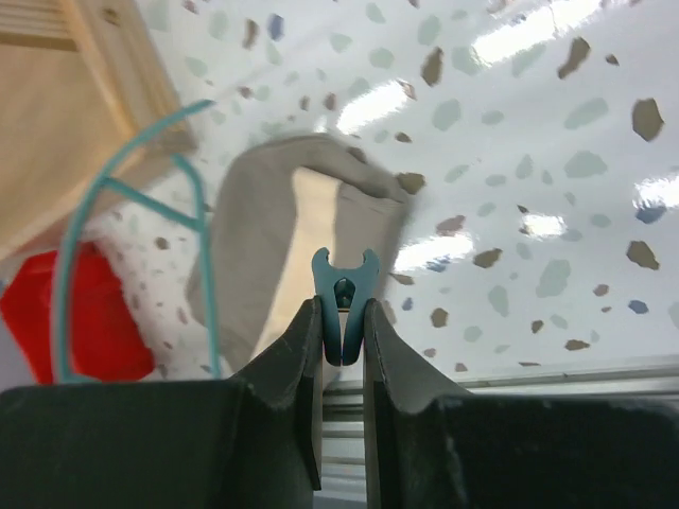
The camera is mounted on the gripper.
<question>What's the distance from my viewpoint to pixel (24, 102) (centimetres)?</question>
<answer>43.2 centimetres</answer>
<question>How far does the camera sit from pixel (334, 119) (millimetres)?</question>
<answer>283 millimetres</answer>
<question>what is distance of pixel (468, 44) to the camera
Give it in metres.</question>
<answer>0.231 metres</answer>
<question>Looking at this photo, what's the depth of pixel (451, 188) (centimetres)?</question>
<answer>26.2 centimetres</answer>
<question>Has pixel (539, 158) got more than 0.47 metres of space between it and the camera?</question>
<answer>no</answer>
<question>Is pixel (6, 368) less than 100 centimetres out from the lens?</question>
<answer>yes</answer>
